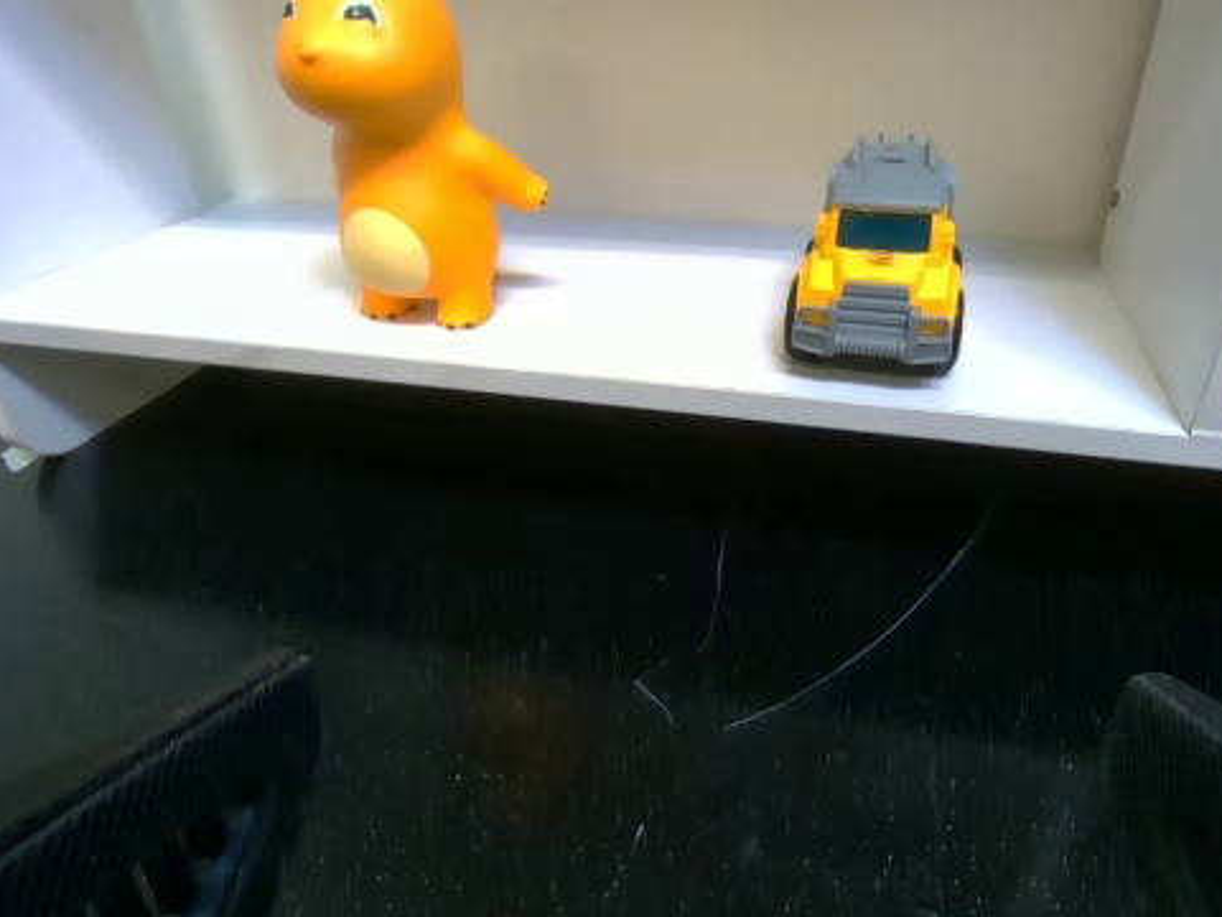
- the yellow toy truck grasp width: 5.2 cm
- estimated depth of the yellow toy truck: 28.0 cm
